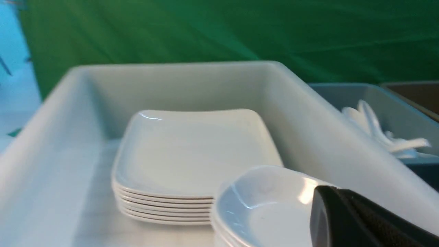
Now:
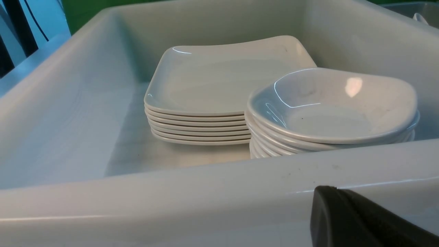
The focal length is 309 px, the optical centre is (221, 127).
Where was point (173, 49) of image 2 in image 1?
[141, 115]
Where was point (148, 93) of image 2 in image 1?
[116, 170]
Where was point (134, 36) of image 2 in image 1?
[104, 95]
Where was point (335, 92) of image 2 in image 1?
[290, 191]
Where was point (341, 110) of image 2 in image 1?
[294, 210]
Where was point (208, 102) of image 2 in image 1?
[175, 178]
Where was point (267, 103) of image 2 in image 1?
[231, 203]
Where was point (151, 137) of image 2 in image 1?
[116, 207]
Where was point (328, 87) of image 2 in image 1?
[284, 186]
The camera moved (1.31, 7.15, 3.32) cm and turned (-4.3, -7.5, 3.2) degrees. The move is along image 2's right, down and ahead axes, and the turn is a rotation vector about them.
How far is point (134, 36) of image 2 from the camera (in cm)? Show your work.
In image 1: (104, 95)
Lens distortion: small
With the camera's turn undone = (104, 95) rotated by (4.3, 7.5, -3.2) degrees = (145, 78)
Parallax in y = 78 - 36 = 42 px
Pixels from centre = 78 - 127 = -49 px
Depth = (focal length * move down - pixels from centre * move ahead) / parallax = (309 * 7.15 - (-49) * 3.32) / 42 = (2209.35 - (-162.68)) / 42 = 2372.03 / 42 = 56.5 cm
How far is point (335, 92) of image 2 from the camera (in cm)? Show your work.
In image 1: (290, 191)
Lens distortion: small
With the camera's turn undone = (290, 191) rotated by (4.3, 7.5, -3.2) degrees = (336, 164)
Parallax in y = 164 - 92 = 72 px
Pixels from centre = 164 - 127 = 37 px
Depth = (focal length * move down - pixels from centre * move ahead) / parallax = (309 * 7.15 - 37 * 3.32) / 72 = (2209.35 - 122.84) / 72 = 2086.51 / 72 = 29.0 cm
